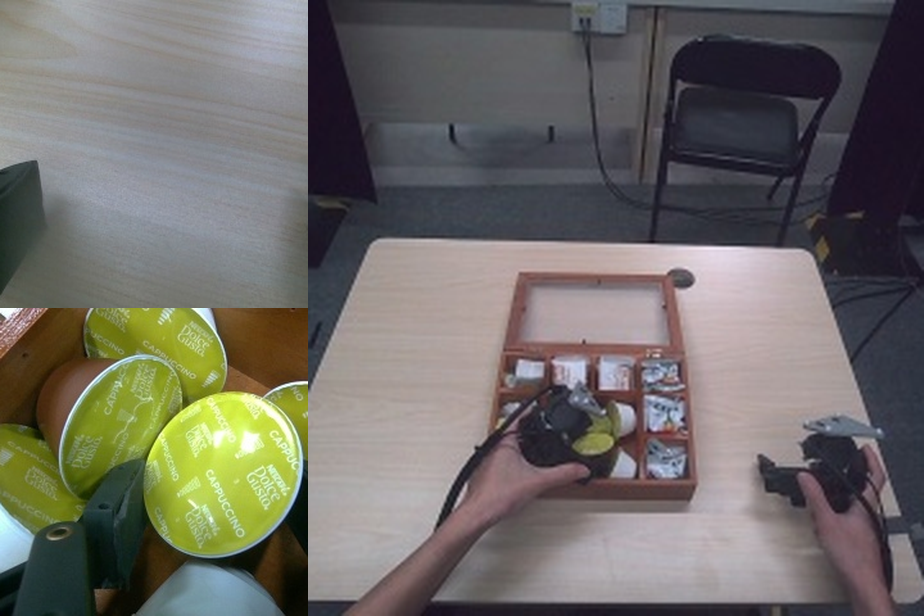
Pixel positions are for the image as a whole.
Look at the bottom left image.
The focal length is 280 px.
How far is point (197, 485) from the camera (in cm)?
7.5
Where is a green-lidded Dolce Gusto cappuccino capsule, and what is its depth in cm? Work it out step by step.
Position in the image: (223, 472)
Edges: (223, 393), (223, 556)
Apparent span = 556 - 393 = 163 px
Real span ≈ 4.3 cm
Depth = focal length × real span / apparent span = 280 × 4.3 / 163 = 7.4 cm
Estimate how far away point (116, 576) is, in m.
0.066
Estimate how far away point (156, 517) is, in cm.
8.0
